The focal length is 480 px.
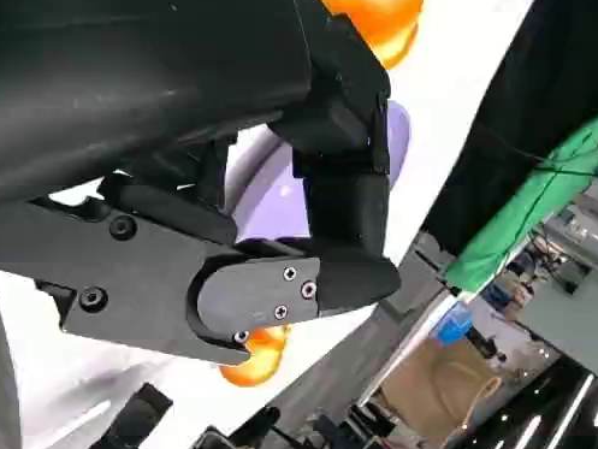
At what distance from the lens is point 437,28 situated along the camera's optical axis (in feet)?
1.21

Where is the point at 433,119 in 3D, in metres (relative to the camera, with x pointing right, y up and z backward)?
(0.141, 0.110, -0.491)

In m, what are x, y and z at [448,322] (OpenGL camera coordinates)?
(0.396, -0.260, -1.242)

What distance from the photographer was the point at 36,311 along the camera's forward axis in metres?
0.25

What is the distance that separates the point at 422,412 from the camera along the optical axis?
128.4cm

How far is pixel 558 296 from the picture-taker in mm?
1181

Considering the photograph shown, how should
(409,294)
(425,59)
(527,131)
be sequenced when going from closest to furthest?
(425,59)
(527,131)
(409,294)

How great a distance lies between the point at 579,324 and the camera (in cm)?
111.4

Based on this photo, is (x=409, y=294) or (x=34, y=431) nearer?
(x=34, y=431)

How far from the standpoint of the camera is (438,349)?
129.5cm

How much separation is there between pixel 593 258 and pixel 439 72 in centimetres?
107.0

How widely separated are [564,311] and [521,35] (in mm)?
780

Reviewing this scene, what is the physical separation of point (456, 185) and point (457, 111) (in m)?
0.33

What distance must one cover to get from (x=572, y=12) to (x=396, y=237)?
373 mm

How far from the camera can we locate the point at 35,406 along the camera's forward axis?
0.30 meters

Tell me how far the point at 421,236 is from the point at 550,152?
28.7cm

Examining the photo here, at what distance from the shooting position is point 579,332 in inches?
43.16

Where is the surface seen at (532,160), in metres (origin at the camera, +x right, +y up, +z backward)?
(0.371, 0.102, -0.737)

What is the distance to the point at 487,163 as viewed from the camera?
30.80 inches

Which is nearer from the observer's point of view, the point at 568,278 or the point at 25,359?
the point at 25,359

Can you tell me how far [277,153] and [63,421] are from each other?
0.805 ft

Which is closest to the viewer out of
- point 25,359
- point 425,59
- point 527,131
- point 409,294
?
point 25,359
